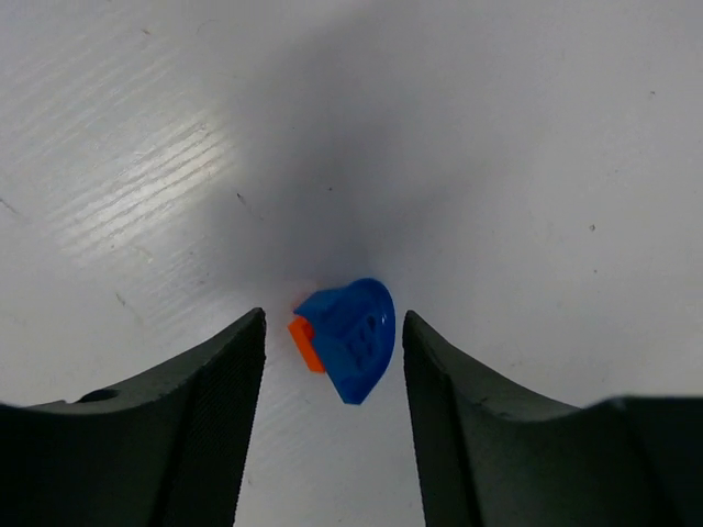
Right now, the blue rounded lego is 3 cm from the gripper tips.
